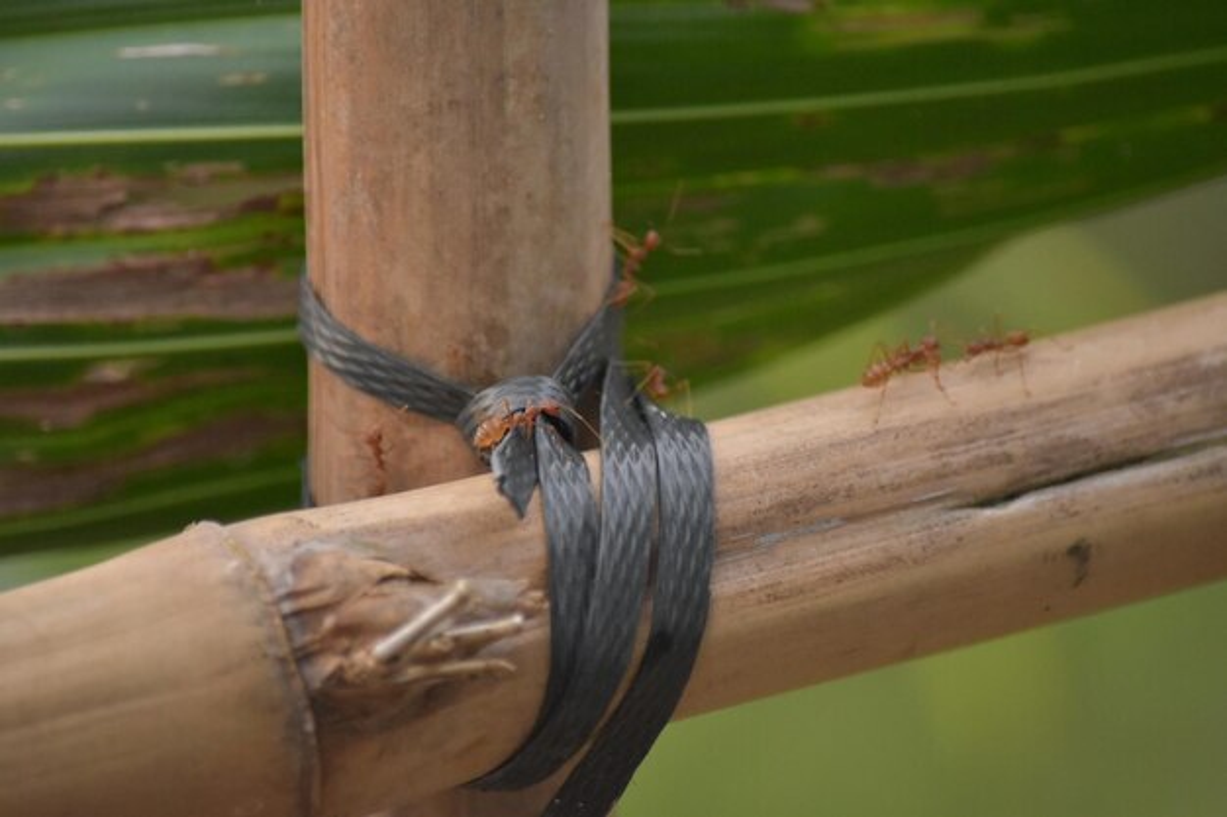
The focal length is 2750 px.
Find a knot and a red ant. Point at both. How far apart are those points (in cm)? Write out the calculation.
Knot: pixel (516, 412), depth ≈ 23.1 cm
Red ant: pixel (518, 422), depth ≈ 23.0 cm
Difference across the image ≈ 0.1 cm
Depth difference = 23.1 - 23.0 = 0.1 cm
Distance = √(difference across the image² + depth difference²) = √(0.1² + 0.1²) = 0.1 cm
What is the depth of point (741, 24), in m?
0.280
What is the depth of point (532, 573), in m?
0.222
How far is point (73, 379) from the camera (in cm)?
27.4
